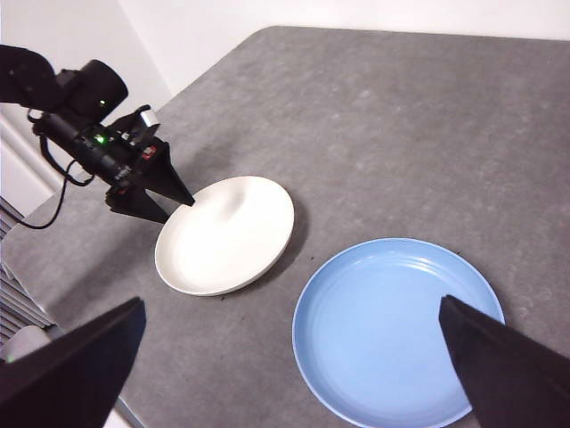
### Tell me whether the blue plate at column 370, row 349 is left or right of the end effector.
right

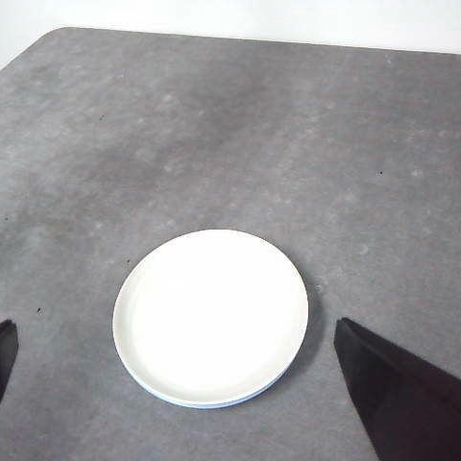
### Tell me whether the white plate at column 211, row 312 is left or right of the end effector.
right

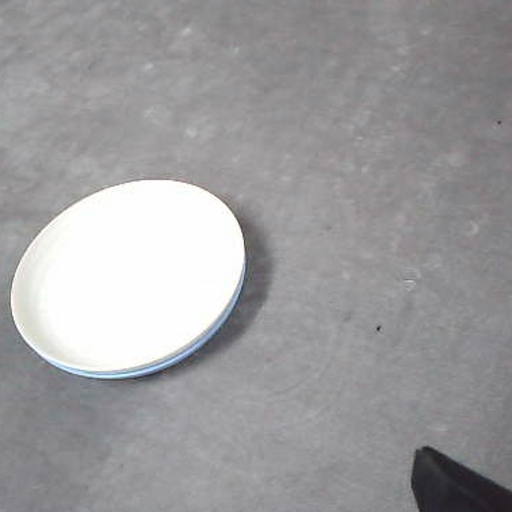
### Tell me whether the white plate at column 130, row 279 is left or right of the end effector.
left

